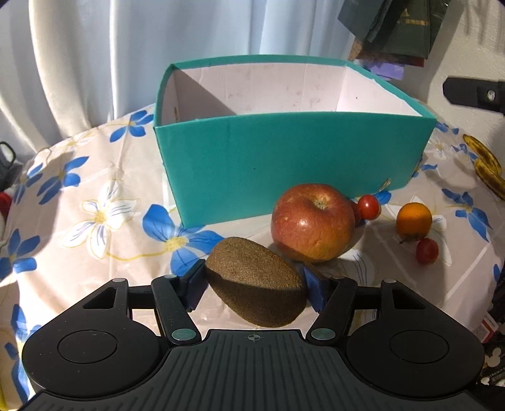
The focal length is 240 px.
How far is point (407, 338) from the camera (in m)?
0.052
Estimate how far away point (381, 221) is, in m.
0.229
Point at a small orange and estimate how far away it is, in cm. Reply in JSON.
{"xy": [413, 220], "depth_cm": 19.0}
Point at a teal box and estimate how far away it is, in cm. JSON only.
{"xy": [284, 164], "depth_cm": 18.7}
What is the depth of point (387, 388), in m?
0.036
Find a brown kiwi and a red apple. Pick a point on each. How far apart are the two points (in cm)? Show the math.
Brown kiwi: pixel (257, 281), depth ~ 11.8 cm
Red apple: pixel (312, 221), depth ~ 16.1 cm
Offset in the image plane ~ 4.9 cm
Depth offset = 16.1 - 11.8 = 4.3 cm
Total distance = sqrt(offset in the image plane**2 + depth offset**2) = sqrt(4.9**2 + 4.3**2) = 6.5 cm
